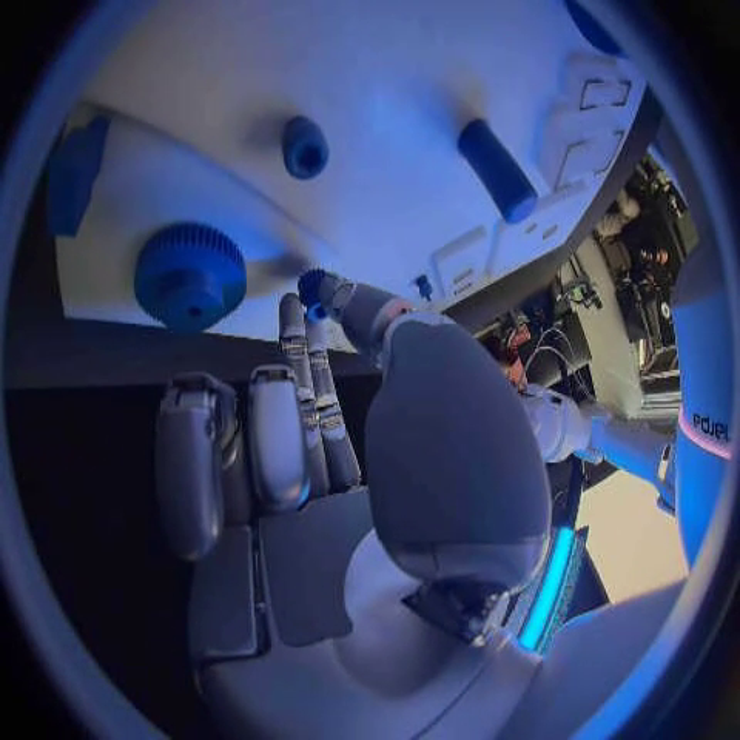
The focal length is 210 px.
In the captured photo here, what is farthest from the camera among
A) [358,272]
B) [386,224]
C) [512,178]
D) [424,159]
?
[358,272]

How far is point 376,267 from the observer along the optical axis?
155 mm

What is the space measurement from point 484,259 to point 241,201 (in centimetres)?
22.3

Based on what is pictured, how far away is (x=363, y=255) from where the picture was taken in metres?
0.13

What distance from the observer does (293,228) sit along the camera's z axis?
96 mm

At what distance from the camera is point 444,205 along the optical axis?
0.11 meters

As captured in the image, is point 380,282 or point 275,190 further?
point 380,282

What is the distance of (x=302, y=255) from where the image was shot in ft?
0.38

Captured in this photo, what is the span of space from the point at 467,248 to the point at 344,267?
0.11 m

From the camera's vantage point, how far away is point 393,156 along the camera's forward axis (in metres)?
0.07

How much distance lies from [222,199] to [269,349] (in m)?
0.20

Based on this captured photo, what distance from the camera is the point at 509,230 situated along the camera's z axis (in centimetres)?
14.6

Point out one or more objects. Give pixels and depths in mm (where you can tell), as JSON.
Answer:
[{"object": "blue cylinder", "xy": [497, 171], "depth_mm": 56}, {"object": "board", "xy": [401, 108]}, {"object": "blue gear", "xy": [188, 276], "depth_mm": 74}, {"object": "round blue peg", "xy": [304, 147], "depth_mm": 43}]

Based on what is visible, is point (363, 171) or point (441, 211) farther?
point (441, 211)

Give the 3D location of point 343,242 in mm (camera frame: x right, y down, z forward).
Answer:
(-13, -61, 116)

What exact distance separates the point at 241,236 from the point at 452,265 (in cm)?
17.4

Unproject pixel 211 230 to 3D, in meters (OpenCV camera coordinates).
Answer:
(-0.071, -0.053, 0.074)

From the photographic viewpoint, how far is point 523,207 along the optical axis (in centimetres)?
5.5
